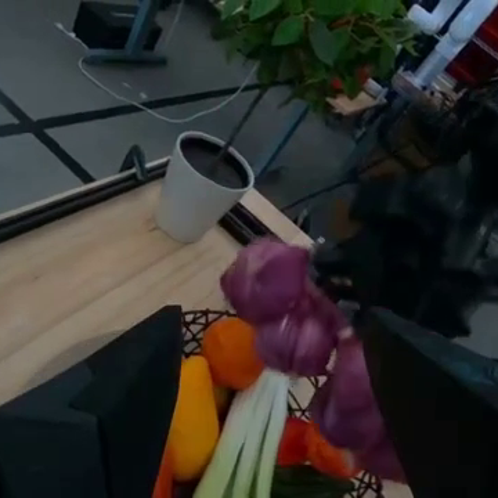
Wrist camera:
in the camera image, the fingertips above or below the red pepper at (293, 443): above
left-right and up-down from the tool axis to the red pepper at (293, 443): right 4.7 cm, down 29.8 cm
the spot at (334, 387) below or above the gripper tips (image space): below
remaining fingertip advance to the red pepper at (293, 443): 28.2 cm
